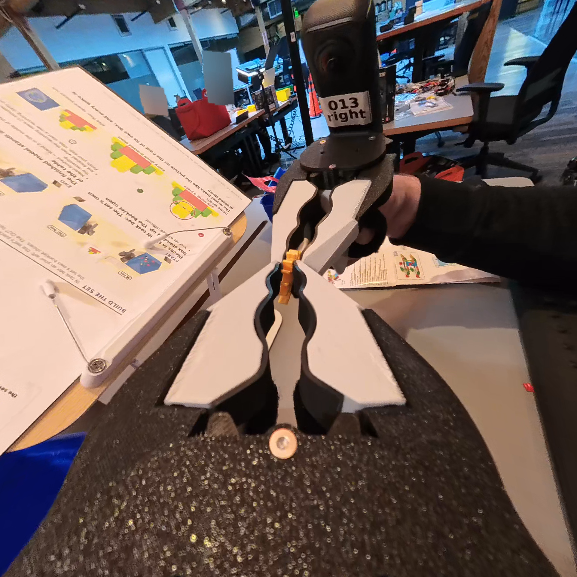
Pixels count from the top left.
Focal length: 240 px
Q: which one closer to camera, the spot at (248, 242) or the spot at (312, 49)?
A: the spot at (312, 49)
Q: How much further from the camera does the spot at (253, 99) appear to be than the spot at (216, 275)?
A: 2345 mm
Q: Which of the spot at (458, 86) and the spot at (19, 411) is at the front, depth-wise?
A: the spot at (19, 411)
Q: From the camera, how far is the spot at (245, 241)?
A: 636 mm
